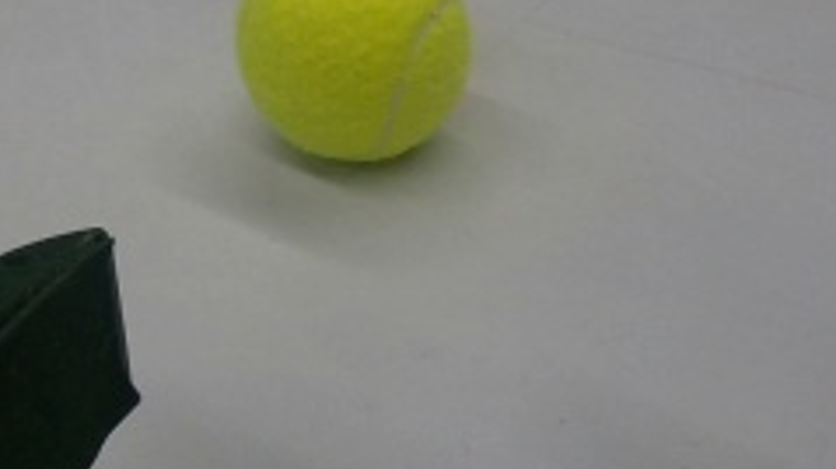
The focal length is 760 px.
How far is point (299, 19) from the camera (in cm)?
19.0
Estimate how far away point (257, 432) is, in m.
0.158
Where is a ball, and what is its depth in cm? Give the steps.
Pixel: (351, 43)
Edge pixels: (236, 42), (470, 42)
Size in the image = 470 - 236 = 234 px
Actual size: about 6.3 cm
Distance = focal length * actual size / size in the image = 760 * 6.3 / 234 = 20.5 cm
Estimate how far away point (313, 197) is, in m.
0.219
